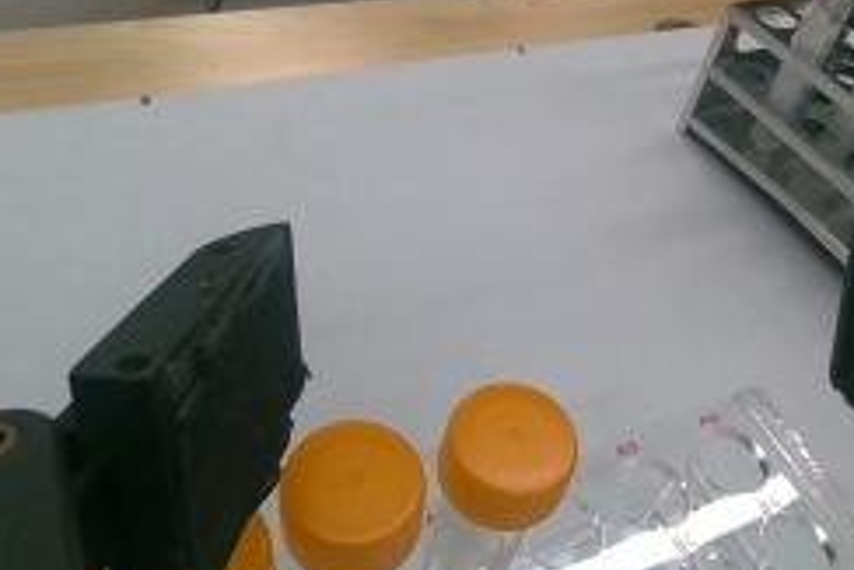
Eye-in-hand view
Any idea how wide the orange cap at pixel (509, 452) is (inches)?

0.8

